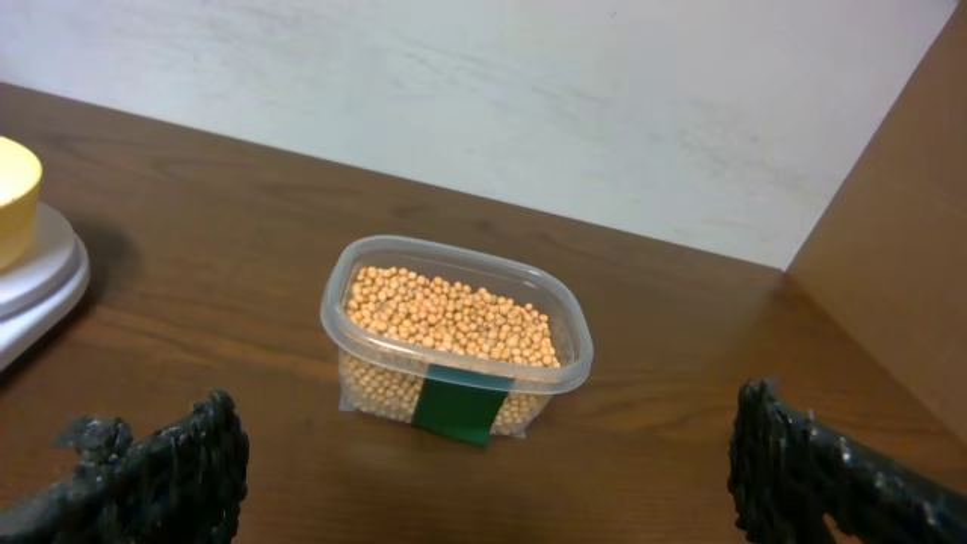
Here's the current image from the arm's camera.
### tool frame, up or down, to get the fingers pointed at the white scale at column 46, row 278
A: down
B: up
A: down

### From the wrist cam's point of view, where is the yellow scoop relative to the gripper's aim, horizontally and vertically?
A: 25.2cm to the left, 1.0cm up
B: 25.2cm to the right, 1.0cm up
A: 25.2cm to the left, 1.0cm up

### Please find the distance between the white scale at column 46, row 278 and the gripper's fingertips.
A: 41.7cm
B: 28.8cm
B: 28.8cm

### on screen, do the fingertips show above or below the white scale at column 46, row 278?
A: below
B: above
A: below

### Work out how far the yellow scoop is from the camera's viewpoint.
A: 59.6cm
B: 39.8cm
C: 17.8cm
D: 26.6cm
D: 26.6cm

